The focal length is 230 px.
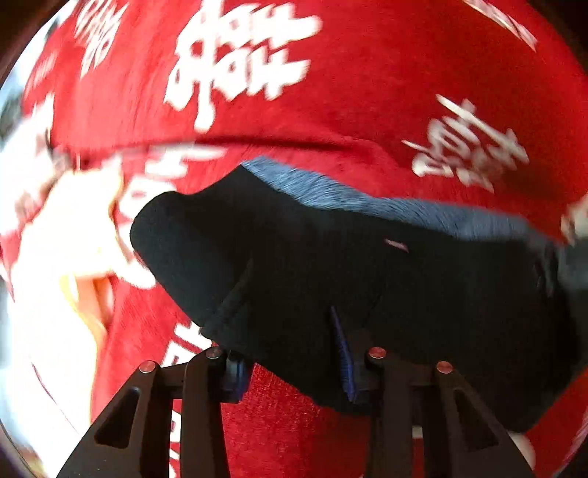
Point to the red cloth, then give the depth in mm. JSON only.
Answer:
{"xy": [331, 92], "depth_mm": 213}

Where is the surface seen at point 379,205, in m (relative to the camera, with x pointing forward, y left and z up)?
(0.161, -0.064, 0.033)

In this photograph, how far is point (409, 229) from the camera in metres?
0.163

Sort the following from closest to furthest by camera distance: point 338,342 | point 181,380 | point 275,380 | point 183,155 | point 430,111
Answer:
point 181,380, point 338,342, point 275,380, point 430,111, point 183,155

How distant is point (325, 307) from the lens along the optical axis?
0.117 m

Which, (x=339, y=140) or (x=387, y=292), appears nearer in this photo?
(x=387, y=292)

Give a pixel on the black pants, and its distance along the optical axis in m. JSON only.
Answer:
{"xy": [404, 294], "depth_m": 0.137}

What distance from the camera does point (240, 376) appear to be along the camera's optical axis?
0.230 ft

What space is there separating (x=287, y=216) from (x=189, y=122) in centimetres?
22.2

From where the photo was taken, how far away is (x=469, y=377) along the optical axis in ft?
0.334

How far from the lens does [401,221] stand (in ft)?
0.542

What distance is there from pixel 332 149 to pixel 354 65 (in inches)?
4.37

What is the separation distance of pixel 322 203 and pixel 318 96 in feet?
0.501

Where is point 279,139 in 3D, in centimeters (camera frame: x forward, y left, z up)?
(25.7, 1.9, 13.5)

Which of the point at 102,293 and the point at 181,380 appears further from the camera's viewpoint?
the point at 102,293

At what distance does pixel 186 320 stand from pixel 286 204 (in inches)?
4.51

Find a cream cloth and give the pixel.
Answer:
(77,257)

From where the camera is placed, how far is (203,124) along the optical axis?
0.814ft

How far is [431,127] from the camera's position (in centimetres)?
21.4

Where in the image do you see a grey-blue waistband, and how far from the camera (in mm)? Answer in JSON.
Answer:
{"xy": [368, 200], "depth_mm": 161}

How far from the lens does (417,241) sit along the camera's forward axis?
0.522 feet
